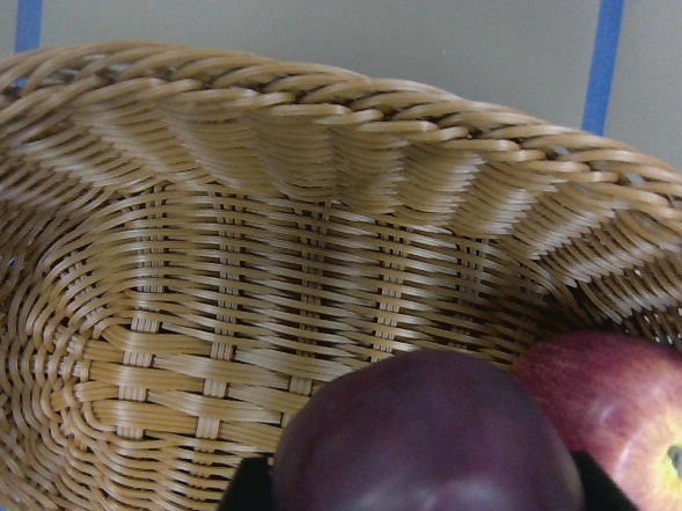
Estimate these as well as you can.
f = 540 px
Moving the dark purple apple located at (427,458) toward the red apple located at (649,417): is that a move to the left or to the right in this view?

right

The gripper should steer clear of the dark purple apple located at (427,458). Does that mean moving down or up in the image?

down

